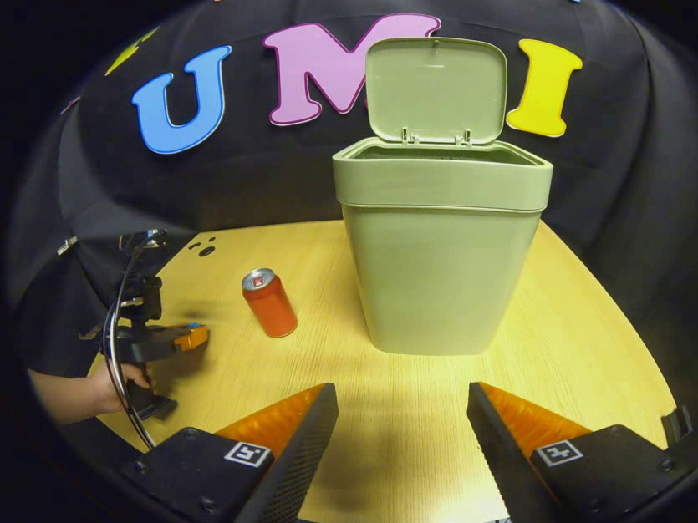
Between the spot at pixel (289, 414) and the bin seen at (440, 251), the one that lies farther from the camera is the bin seen at (440, 251).
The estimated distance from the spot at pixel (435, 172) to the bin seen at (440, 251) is 8.2 cm.
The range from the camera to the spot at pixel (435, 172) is 18.4 cm.
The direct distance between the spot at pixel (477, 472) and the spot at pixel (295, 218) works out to 71.8 cm.
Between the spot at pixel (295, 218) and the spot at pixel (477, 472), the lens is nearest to the spot at pixel (477, 472).
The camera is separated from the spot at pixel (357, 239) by 25.0 cm.
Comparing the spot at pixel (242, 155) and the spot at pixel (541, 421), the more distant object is the spot at pixel (242, 155).
